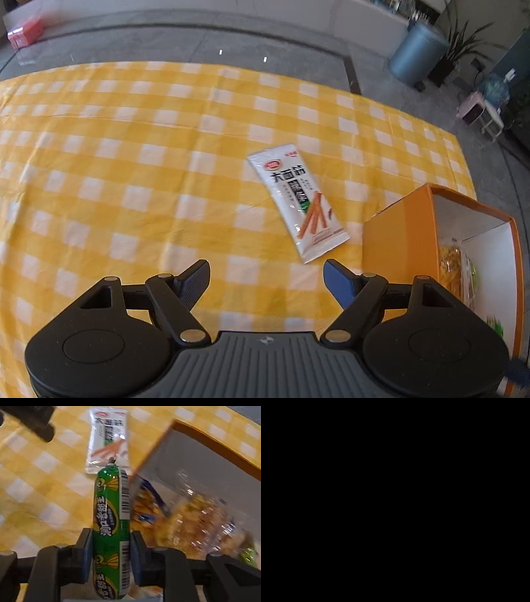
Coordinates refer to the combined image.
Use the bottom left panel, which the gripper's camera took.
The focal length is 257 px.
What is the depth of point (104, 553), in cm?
12.0
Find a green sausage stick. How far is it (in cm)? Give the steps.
Pixel: (110, 519)
Endpoints: (92, 527), (130, 526)
Apparent span = √((130 − 92)² + (527 − 526)²) = 38 px
Real span ≈ 1.8 cm
Depth = focal length × real span / apparent span = 257 × 1.8 / 38 = 12.2 cm
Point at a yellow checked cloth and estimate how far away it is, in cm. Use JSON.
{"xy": [21, 485], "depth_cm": 30.5}
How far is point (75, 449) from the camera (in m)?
0.337
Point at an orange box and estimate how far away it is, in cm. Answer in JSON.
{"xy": [245, 464], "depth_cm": 23.9}
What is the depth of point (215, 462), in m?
0.262
